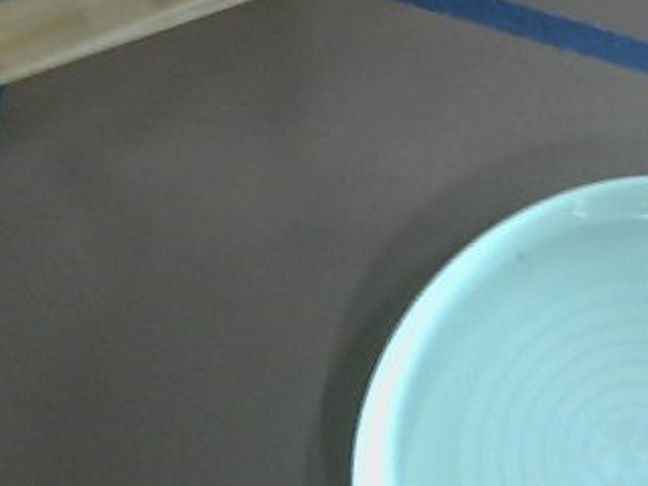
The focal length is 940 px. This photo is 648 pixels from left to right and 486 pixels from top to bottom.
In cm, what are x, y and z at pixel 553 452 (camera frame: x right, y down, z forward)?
(7.5, 6.9, 30.4)

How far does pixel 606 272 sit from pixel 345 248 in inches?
3.33

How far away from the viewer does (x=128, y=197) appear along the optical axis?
0.30 m

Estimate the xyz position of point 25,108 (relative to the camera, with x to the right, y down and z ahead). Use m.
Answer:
(-0.090, -0.041, 0.293)

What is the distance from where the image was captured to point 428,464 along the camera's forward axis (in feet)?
1.00

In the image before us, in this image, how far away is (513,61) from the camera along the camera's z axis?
0.29 metres

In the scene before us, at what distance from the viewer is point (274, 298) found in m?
0.30

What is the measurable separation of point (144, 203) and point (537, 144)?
0.408ft

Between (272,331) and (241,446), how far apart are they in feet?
0.13

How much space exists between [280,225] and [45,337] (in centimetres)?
8.0

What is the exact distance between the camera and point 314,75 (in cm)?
29.4

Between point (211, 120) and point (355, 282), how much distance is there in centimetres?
6.8

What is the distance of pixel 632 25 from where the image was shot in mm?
290

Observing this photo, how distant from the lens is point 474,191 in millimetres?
297

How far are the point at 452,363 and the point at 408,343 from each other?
0.02 meters

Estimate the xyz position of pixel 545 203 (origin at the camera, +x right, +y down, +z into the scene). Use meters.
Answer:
(0.070, -0.012, 0.292)

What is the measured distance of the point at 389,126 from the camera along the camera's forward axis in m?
0.29

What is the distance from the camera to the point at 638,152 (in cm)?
29.4
